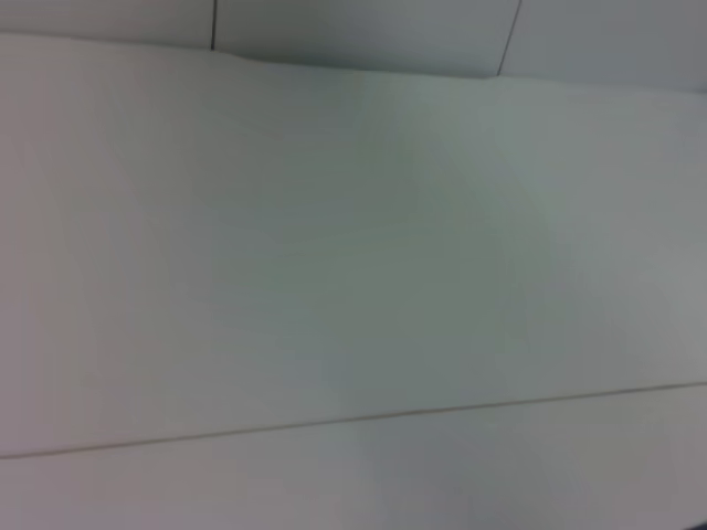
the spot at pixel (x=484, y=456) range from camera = 13.6 in
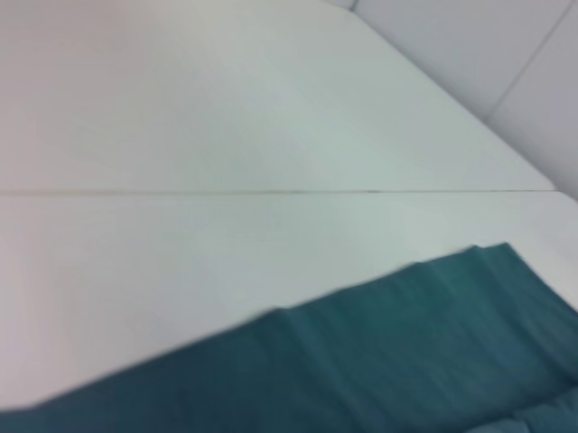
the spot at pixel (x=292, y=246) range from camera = 16.6 in
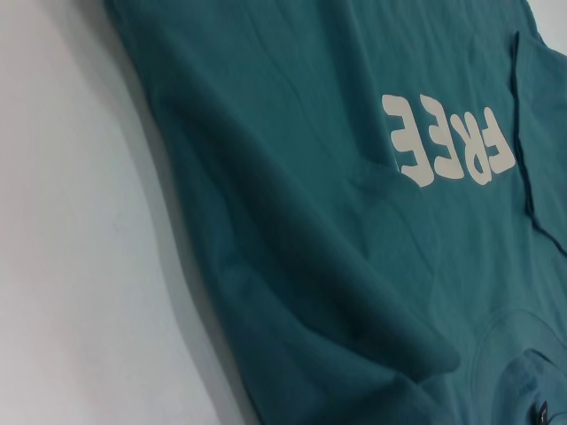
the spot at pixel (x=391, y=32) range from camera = 12.5 in
